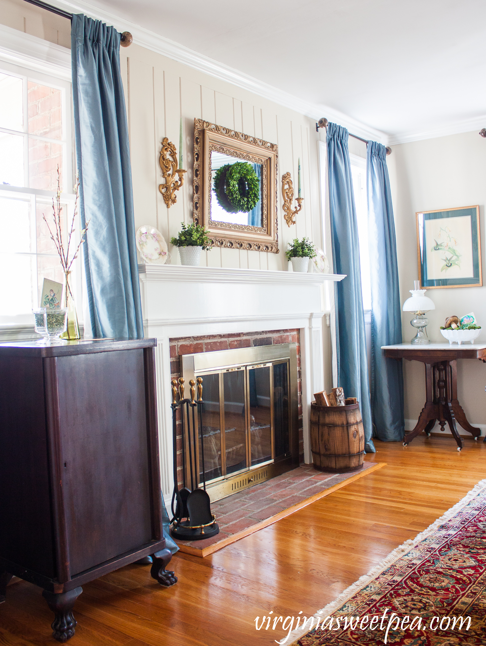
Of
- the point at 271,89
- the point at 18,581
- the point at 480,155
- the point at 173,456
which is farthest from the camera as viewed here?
the point at 480,155

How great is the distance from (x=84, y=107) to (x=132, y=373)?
4.25 ft

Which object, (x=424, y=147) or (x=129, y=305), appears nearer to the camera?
(x=129, y=305)

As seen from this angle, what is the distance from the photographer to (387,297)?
5.10m

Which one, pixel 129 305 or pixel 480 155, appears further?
pixel 480 155

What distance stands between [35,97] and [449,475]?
336cm

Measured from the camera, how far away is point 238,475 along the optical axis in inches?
140

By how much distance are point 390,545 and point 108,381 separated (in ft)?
5.06

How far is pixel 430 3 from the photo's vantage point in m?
2.97

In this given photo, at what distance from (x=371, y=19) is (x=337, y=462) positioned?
108 inches

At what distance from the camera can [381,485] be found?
363 cm

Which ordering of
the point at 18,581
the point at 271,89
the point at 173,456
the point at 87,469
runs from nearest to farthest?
1. the point at 87,469
2. the point at 18,581
3. the point at 173,456
4. the point at 271,89

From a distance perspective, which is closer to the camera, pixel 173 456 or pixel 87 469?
pixel 87 469

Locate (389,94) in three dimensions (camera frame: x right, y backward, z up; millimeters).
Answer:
(1095, -4242, 1718)

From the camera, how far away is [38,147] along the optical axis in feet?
8.86

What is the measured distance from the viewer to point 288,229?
415 centimetres

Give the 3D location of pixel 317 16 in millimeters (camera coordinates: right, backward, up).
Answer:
(399, -3049, 1651)

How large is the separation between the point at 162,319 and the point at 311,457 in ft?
5.86

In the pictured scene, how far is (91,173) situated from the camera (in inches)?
104

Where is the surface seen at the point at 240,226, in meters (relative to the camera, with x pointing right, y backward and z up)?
(-0.02, -3.66, 0.63)

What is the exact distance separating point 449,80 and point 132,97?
2344mm

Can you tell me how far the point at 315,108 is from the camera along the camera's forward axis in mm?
4418

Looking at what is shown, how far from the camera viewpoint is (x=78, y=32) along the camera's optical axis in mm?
2635
